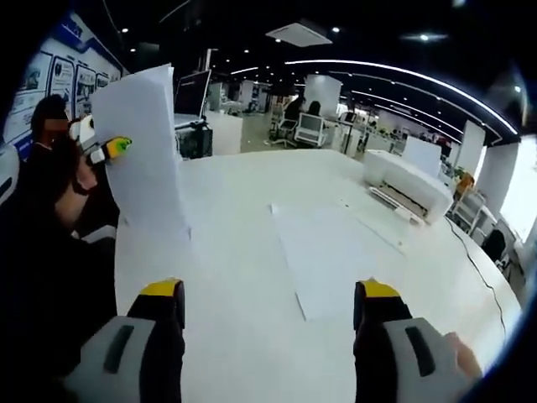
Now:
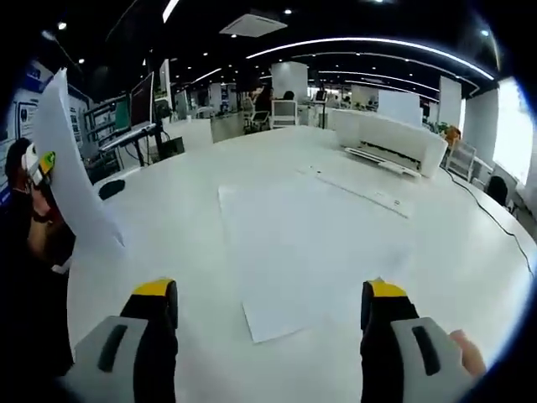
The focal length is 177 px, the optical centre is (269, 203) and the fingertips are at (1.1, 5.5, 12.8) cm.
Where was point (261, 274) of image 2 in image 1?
[307, 277]
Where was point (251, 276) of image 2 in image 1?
[301, 277]
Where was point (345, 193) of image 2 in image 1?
[364, 228]
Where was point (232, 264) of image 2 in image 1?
[287, 266]
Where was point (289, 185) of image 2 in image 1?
[323, 213]
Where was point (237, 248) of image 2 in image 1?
[290, 256]
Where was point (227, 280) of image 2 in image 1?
[285, 277]
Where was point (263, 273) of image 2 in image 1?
[308, 276]
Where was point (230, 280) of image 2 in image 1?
[287, 277]
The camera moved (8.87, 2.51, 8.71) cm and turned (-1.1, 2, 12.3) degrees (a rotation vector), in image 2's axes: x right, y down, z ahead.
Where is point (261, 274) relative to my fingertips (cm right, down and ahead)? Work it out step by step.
Same point in image 1: (307, 277)
Lens distortion: too large to triangulate
Depth ≈ 19.0 cm
Right of the camera ≈ -0.9 cm
Down from the camera ≈ 8.1 cm
From the fingertips = (right, down, depth) − fingertips = (-0.9, 8.1, 19.0) − (1.1, 5.5, 12.8) = (-2.0, 2.6, 6.2) cm
Between the fingers? no
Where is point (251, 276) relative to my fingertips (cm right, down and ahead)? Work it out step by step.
Same point in image 1: (301, 277)
Lens distortion: too large to triangulate
Depth ≈ 18.8 cm
Right of the camera ≈ -2.0 cm
Down from the camera ≈ 8.3 cm
From the fingertips = (right, down, depth) − fingertips = (-2.0, 8.3, 18.8) − (1.1, 5.5, 12.8) = (-3.1, 2.8, 6.0) cm
Between the fingers? no
